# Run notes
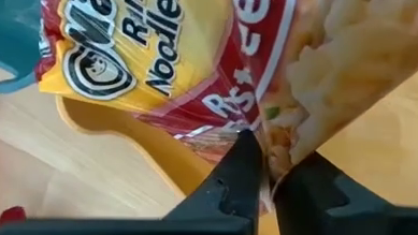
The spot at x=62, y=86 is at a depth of 100 millimeters.
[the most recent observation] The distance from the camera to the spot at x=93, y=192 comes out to 234 millimeters.
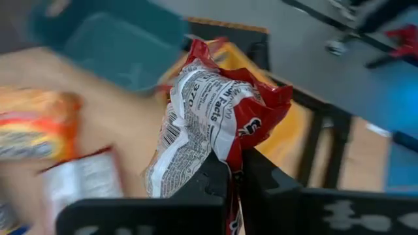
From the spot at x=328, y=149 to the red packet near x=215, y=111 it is 405 millimeters.
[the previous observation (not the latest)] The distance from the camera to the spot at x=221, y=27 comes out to 73 millimeters.
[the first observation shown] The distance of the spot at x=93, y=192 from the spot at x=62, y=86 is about 150 millimeters.
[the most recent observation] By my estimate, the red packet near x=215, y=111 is 92 millimeters from the camera.
